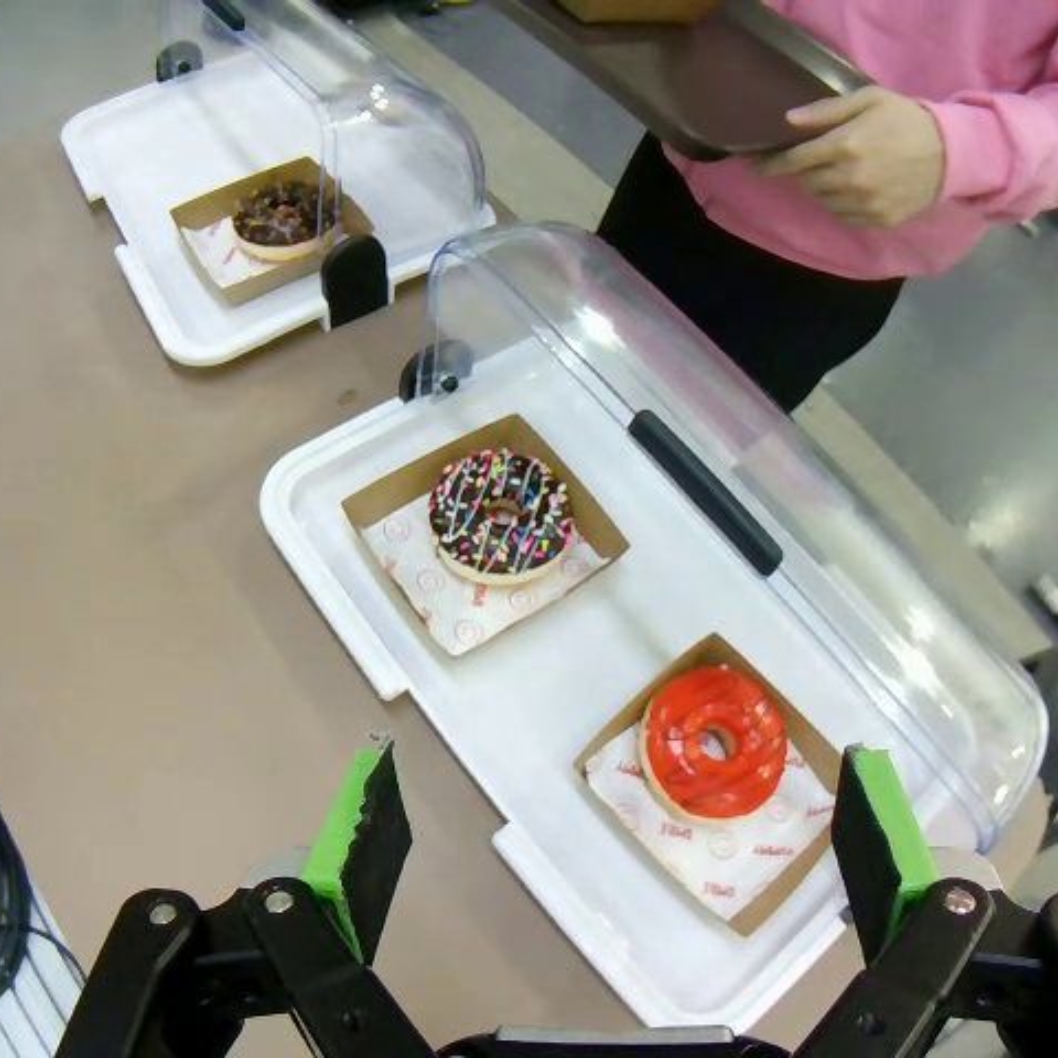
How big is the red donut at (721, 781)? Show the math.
True size ≈ 9.2 cm
Edge pixels: (713, 668), (713, 818)
Apparent size = 818 − 668 = 150 px
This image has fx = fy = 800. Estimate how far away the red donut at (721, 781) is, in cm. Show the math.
Depth = focal length × true size ÷ apparent size = 800 × 9.2 ÷ 150 = 49.1 cm
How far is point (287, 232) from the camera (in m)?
0.595
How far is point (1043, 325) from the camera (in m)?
2.498
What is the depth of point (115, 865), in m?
0.380
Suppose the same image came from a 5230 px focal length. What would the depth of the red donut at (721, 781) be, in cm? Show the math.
Depth = focal length × true size ÷ apparent size = 5230 × 9.2 ÷ 150 = 320.8 cm
